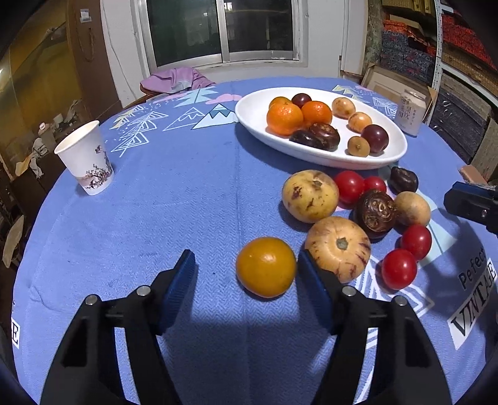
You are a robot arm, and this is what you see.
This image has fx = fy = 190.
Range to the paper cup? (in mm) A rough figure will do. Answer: 178 mm
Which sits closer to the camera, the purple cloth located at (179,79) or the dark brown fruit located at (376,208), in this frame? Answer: the dark brown fruit
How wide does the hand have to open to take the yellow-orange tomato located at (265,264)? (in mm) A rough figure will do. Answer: 35 mm
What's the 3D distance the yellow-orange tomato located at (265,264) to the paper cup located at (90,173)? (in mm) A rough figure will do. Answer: 230 mm
